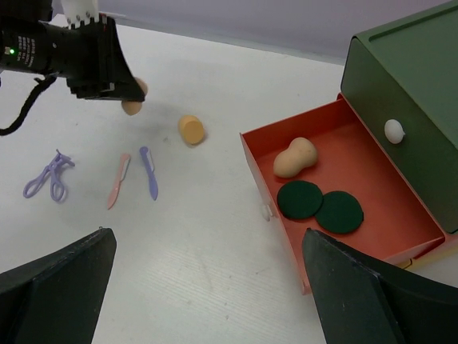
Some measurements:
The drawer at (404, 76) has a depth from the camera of 25.7 centimeters.
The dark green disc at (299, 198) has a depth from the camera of 37.1 centimeters.
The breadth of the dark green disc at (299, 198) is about 5.1 centimeters.
